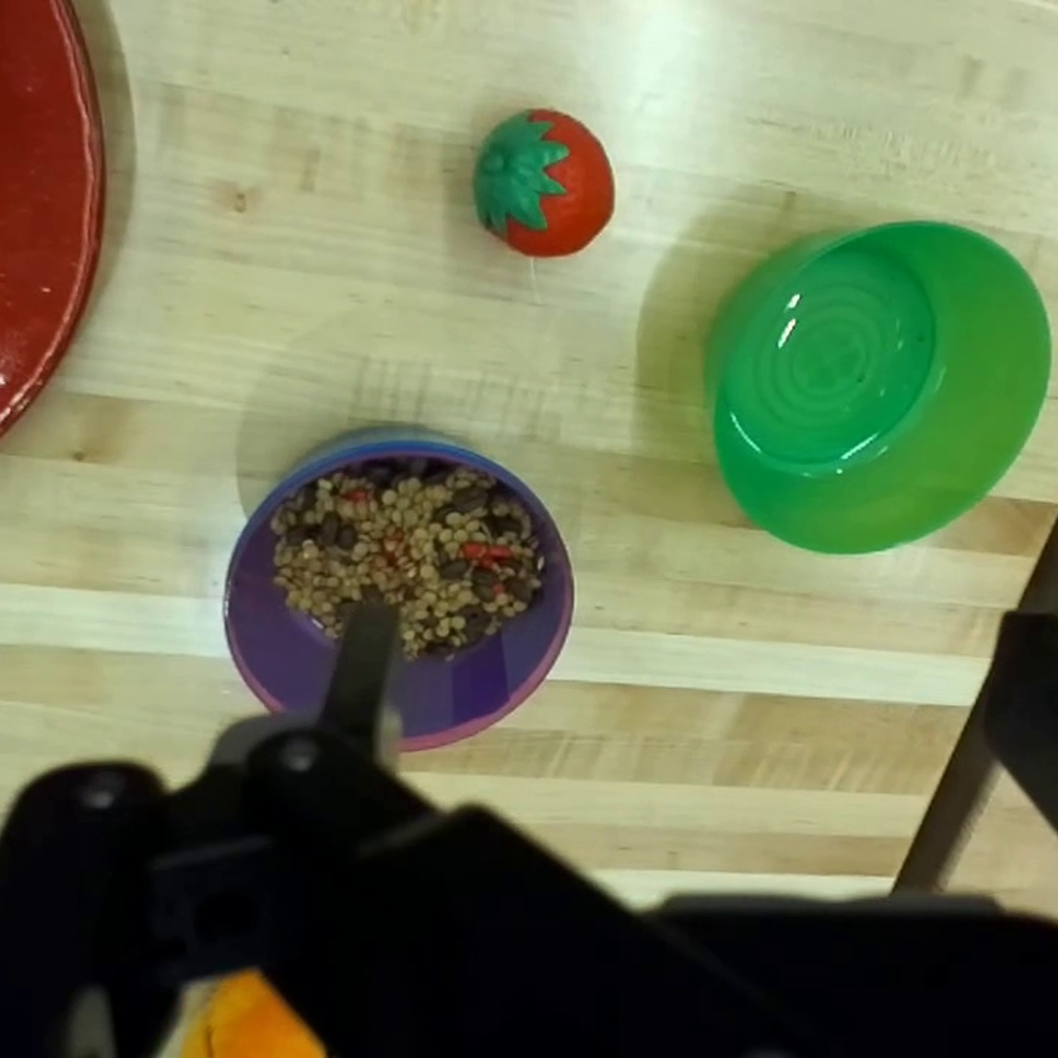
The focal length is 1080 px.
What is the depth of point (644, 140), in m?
0.358
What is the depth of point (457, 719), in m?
0.393
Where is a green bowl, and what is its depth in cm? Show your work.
Pixel: (876, 365)
Edge pixels: (857, 230), (905, 541)
Span in pixels = √((905 - 857)² + (541 - 230)²) = 315 px
Actual span ≈ 11.2 cm
Distance from the camera = focal length × actual span / span in pixels = 1080 × 11.2 / 315 = 38.4 cm
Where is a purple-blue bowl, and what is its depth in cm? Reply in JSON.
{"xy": [459, 692], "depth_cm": 40.0}
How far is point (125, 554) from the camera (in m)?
0.397
